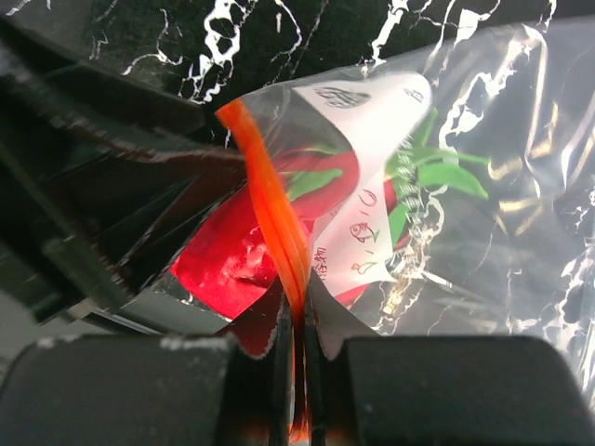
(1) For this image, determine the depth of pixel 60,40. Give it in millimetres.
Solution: 226 millimetres
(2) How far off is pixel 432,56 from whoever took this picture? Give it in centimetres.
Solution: 24.0 centimetres
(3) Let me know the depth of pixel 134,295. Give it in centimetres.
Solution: 13.4 centimetres
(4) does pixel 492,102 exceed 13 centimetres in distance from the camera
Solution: Yes
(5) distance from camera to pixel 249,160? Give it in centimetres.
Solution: 15.5 centimetres
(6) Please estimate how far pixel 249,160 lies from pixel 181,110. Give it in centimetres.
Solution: 5.3 centimetres
